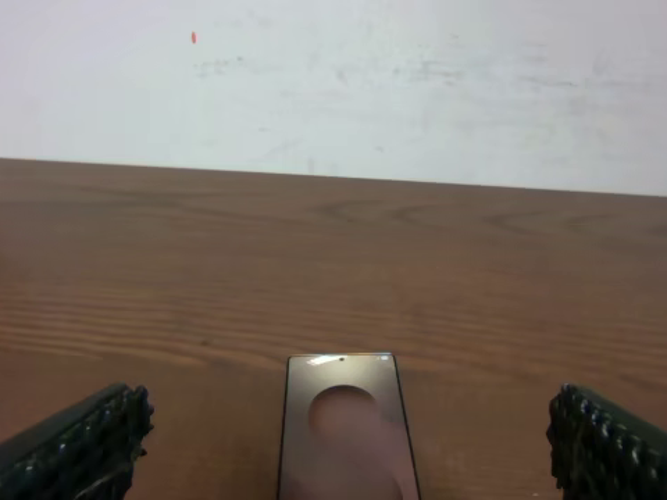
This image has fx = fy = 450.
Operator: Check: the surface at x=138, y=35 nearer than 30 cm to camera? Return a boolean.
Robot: false
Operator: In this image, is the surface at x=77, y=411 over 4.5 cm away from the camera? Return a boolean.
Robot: true
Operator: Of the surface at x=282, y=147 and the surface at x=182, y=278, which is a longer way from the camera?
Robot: the surface at x=282, y=147
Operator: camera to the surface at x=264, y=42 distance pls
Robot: roughly 53.5 cm
